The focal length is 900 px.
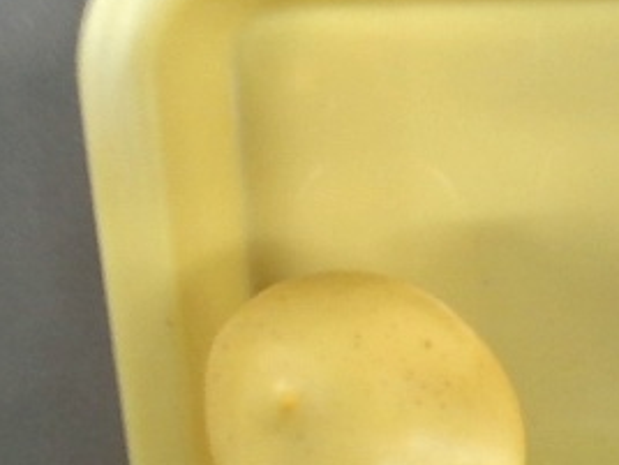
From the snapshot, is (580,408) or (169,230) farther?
(580,408)

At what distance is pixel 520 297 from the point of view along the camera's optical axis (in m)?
0.21

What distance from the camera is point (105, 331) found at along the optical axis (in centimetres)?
23.2

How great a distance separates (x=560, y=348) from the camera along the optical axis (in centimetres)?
21.6

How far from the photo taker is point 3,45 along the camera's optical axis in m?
0.21

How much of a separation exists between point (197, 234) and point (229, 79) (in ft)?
0.12

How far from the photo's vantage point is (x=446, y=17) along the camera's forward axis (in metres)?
0.20

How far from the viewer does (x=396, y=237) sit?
213 mm

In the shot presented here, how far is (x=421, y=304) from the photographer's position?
0.15 meters

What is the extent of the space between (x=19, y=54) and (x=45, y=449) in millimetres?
101

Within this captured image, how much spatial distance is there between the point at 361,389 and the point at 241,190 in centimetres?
8.5

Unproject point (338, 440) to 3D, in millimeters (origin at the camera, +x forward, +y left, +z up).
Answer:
(136, -5, -31)

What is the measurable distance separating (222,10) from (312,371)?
8.9cm

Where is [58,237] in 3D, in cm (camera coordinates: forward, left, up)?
(22.6, 6.0, -0.1)

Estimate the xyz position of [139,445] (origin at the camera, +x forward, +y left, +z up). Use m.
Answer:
(0.210, 0.038, -0.048)

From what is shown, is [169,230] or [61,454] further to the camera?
[61,454]

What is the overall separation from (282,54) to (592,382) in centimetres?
11.0

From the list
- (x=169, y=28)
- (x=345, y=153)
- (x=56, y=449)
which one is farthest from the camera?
(x=56, y=449)

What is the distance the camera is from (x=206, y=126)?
0.20 meters

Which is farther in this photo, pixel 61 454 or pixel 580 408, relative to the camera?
pixel 61 454

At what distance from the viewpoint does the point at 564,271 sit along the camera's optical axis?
0.21m

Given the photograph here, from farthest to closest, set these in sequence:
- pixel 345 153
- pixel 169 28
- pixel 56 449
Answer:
1. pixel 56 449
2. pixel 345 153
3. pixel 169 28
